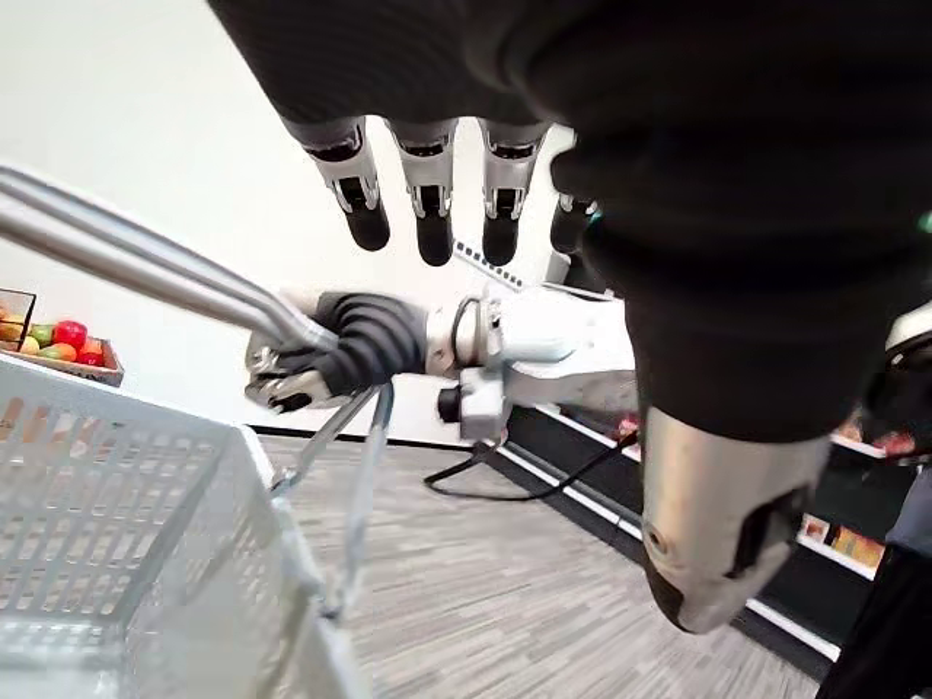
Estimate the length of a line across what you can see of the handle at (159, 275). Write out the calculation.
Real size ~ 2.2 cm
Edges: (151, 295), (174, 242)
Size in pixels = sqrt((174 - 151)**2 + (295 - 242)**2) = 58 px
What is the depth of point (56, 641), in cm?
28.7
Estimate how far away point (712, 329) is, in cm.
7.4
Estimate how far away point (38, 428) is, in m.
0.266
